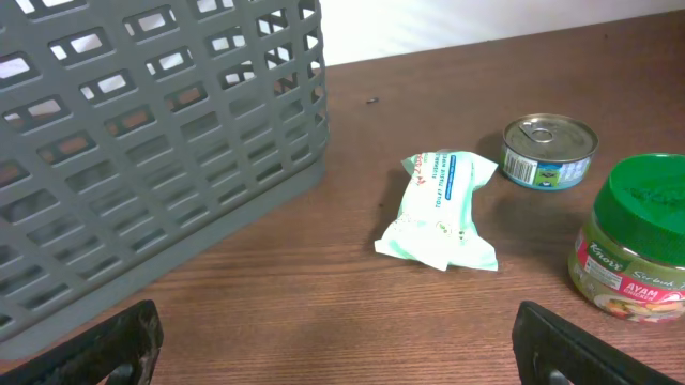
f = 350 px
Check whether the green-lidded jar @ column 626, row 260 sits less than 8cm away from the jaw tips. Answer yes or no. No
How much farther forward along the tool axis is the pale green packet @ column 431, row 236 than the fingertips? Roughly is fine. 14cm
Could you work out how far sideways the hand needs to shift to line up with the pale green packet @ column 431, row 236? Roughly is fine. Right: 6cm
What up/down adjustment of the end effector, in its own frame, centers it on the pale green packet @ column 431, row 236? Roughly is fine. Down: 6cm
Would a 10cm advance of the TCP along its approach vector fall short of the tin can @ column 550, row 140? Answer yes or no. Yes
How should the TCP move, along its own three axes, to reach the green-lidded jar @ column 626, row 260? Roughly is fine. Right: 15cm, then down: 4cm, then forward: 8cm
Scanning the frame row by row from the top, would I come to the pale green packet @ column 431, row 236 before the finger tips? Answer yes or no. Yes
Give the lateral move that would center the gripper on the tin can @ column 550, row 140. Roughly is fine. Right: 19cm
